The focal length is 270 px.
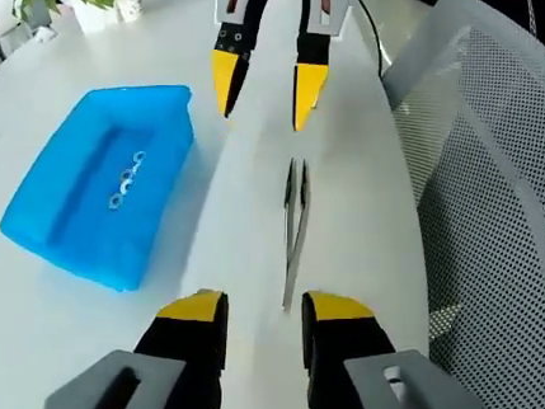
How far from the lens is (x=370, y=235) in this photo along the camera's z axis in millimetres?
188

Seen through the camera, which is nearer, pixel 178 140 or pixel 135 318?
pixel 135 318

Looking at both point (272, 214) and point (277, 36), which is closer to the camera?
point (272, 214)

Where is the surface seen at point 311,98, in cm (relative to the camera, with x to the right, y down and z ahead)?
(2.7, -6.9, 16.6)

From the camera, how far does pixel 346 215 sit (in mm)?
197

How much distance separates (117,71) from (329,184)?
352 millimetres

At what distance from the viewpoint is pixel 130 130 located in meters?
0.239

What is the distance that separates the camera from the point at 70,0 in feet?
1.185

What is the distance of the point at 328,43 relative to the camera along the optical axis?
0.495 feet

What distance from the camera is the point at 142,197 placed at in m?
0.160

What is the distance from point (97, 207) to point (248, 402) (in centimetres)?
18.9

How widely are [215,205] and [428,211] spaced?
0.202m

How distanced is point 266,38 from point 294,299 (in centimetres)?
37.5

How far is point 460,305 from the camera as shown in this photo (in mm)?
159

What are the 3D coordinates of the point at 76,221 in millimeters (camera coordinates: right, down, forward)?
(-166, 20, 185)

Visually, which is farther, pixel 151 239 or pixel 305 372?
pixel 151 239

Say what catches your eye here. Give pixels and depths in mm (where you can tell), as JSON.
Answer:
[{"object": "chair", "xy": [511, 184]}, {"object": "tweezers", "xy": [294, 230], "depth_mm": 191}]

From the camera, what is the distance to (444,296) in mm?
178
